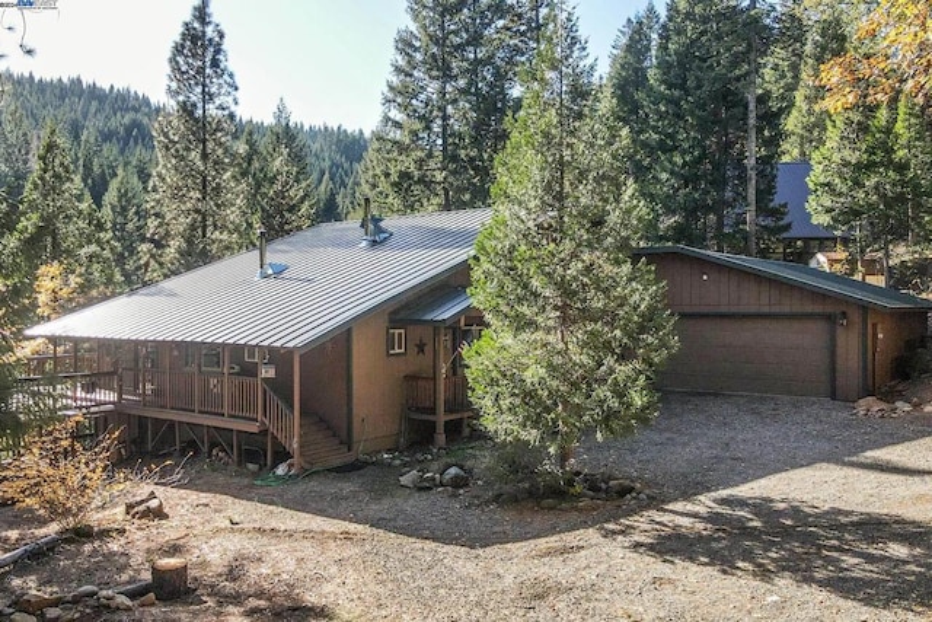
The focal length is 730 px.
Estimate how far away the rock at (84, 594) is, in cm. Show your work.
Opposite edges: (70, 597), (99, 589)
Physical size: about 29.8 cm
Size in the image = sqrt((99 - 70)^2 + (597 - 589)^2) = 30 px
Distance from the camera = focal length * physical size / size in the image = 730 * 29.8 / 30 = 725.1 cm
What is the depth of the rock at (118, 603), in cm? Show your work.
Opposite edges: (99, 599), (132, 603)
Physical size: about 31.4 cm
Size in the image = sqrt((132 - 99)^2 + (603 - 599)^2) = 33 px
Distance from the camera = focal length * physical size / size in the image = 730 * 31.4 / 33 = 694.6 cm
